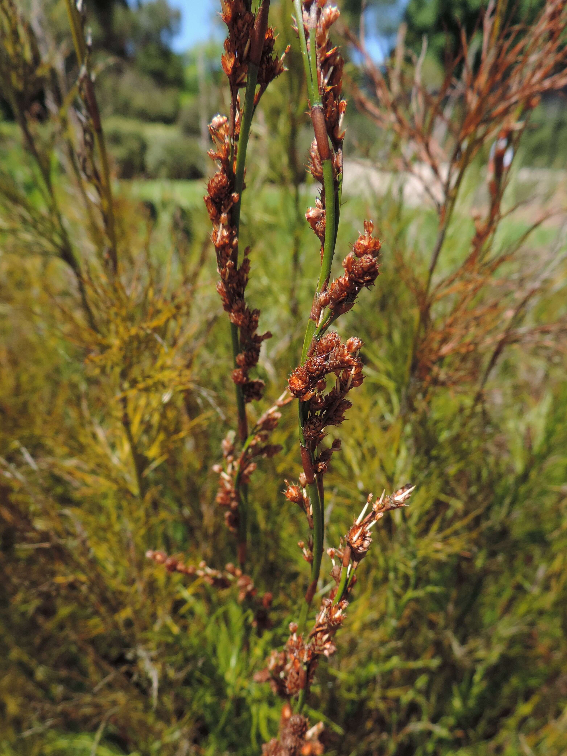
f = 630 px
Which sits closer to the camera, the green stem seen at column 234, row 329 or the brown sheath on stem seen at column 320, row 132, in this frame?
the brown sheath on stem
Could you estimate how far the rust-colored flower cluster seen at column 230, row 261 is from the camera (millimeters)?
236 millimeters
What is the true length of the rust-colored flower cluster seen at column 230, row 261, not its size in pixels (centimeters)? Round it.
11 centimeters
